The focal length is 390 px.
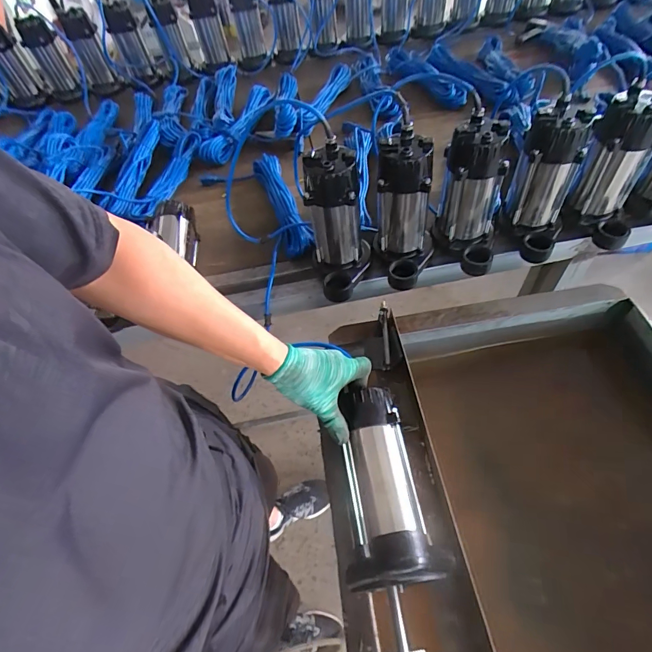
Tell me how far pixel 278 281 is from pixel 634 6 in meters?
1.600

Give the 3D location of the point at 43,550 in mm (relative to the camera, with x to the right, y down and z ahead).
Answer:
(-141, 112, 199)

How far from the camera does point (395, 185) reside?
25.73 inches

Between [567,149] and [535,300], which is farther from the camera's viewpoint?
[535,300]

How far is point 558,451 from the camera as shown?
68.3 cm

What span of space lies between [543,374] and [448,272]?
0.273 metres

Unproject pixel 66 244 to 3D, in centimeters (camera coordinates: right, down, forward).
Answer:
(-22.5, -7.1, 34.1)

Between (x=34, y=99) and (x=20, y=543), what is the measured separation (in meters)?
1.841

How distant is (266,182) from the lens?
3.221ft

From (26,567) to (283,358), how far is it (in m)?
0.312

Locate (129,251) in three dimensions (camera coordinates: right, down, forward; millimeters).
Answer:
(-203, -77, 405)

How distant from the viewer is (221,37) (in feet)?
4.583

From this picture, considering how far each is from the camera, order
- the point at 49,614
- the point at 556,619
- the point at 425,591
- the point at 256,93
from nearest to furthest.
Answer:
1. the point at 49,614
2. the point at 425,591
3. the point at 556,619
4. the point at 256,93

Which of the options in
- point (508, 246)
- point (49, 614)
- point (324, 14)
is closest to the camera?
point (49, 614)

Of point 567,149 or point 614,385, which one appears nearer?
point 567,149

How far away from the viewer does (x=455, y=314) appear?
708 mm

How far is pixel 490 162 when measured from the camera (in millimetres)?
637

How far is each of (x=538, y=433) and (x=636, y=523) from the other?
17.9cm

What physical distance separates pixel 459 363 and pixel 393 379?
20.9 cm

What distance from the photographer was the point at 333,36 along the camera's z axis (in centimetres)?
147.6

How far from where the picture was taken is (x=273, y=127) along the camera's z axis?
3.670ft

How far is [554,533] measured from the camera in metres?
0.631

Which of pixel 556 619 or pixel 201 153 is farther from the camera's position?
pixel 201 153
